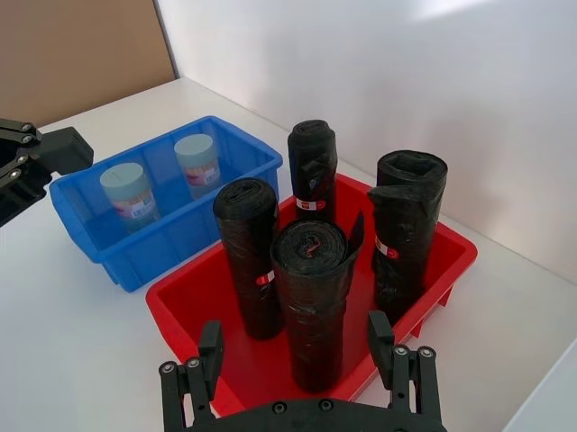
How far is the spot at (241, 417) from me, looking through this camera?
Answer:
4.5 in
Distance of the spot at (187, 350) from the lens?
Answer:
10.1 in
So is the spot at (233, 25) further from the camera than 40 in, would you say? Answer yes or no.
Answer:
no
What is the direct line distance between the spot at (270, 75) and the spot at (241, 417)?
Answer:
21.5 in
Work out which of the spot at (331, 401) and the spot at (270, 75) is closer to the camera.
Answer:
the spot at (331, 401)
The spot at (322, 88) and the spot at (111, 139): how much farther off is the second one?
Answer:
5.4 in
